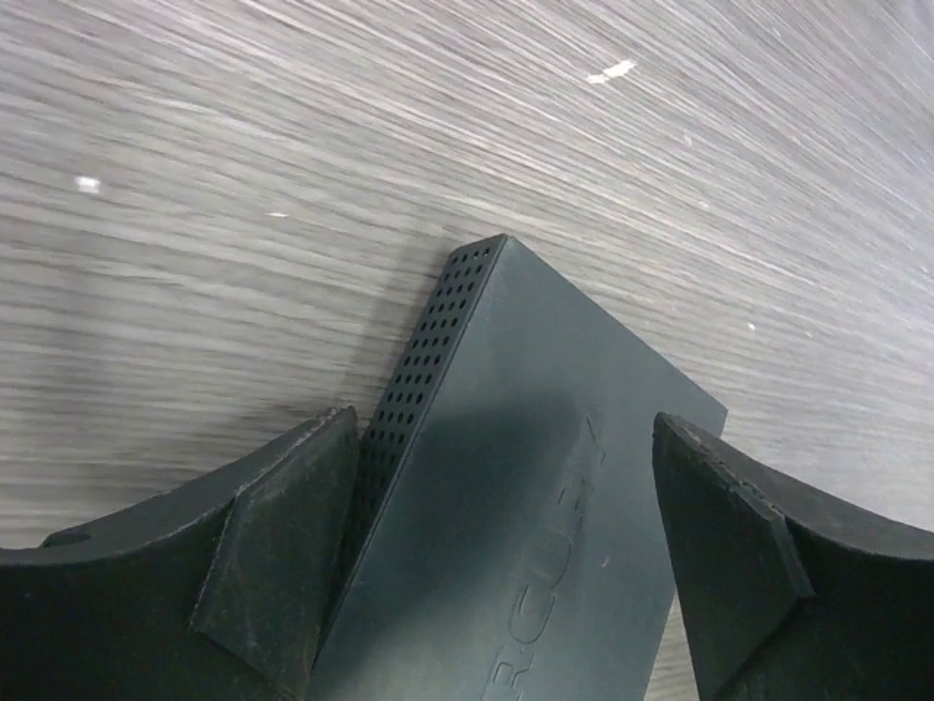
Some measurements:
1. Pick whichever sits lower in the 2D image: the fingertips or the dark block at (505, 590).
The dark block at (505, 590) is lower in the 2D image.
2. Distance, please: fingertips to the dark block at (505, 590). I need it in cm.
Measured at the fingertips, my distance to the dark block at (505, 590) is 3.7cm.
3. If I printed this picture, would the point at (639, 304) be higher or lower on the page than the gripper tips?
In the picture, the point at (639, 304) appears higher than the gripper tips.
